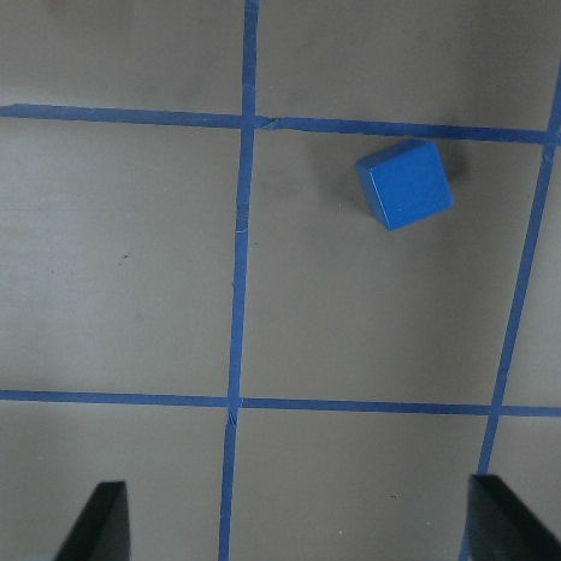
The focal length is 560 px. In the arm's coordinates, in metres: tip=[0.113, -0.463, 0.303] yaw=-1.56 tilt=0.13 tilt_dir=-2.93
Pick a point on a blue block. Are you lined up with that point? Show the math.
Blue block: at (403, 181)
Spot straight below the gripper: (257, 270)
Gap right in the image ≈ 0.102 m
Gap up in the image ≈ 0.073 m
Image right, in the arm's axes = (cos(yaw), sin(yaw)) = (cos(-1.56), sin(-1.56)) = (0.011, -1.000)
Image up, in the arm's axes = (-sin(yaw), cos(yaw)) = (1.000, 0.011)
Move = gap right * image right + gap up * image up = 0.102 * (0.011, -1.000) + 0.073 * (1.000, 0.011) = (0.074, -0.101) m
New position = tip + move = (0.113, -0.463) + (0.074, -0.101) = (0.187, -0.564) m
Length of the move = sqrt(0.074^2 + (-0.101)^2) = 0.125 m
Lined up (within 0.02 m)? 0.125 >= 0.02, so no
